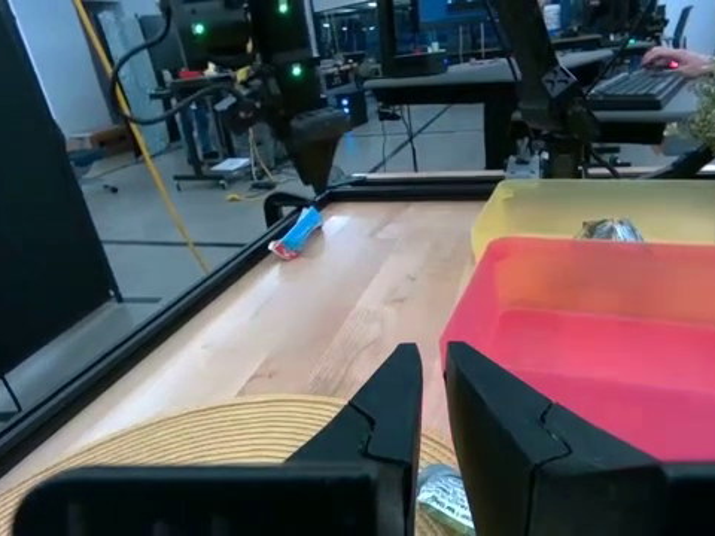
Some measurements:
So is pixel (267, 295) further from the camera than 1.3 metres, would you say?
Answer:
no
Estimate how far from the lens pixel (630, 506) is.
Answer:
Approximately 0.038 metres.
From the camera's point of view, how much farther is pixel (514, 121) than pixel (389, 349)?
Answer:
By about 0.633 metres.
